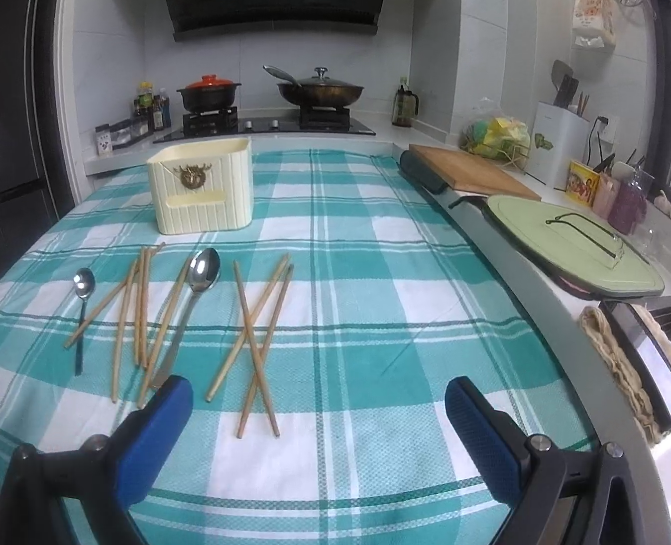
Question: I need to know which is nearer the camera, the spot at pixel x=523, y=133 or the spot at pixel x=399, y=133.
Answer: spot at pixel x=523, y=133

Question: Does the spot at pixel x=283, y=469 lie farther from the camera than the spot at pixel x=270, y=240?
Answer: No.

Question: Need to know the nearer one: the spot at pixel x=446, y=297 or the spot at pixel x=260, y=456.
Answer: spot at pixel x=260, y=456

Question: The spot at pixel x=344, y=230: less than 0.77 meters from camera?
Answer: Yes.

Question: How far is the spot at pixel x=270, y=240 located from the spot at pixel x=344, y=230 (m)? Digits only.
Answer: 0.118

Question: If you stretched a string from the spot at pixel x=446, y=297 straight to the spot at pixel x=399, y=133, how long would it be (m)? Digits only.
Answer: 0.897

